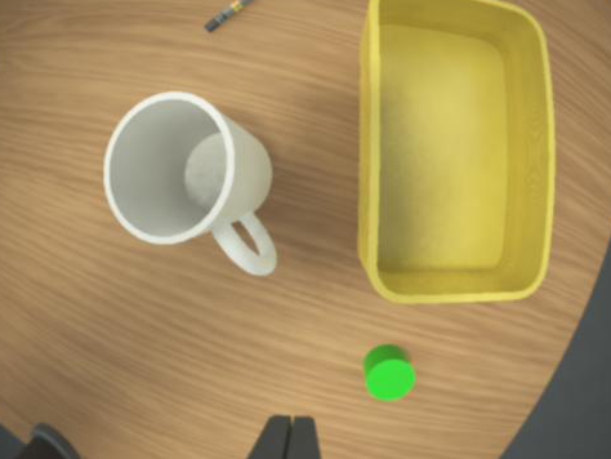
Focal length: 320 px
Which of point (0, 208) and the cylinder @ (388, 371) is at the greater distance from the camera?

Point (0, 208) is further away.

Depth of the mug @ (187, 177) from the viewer?

About 8.9 in from the camera.

Tell me if point (450, 215) is nearer to the camera than 20 in.

Yep

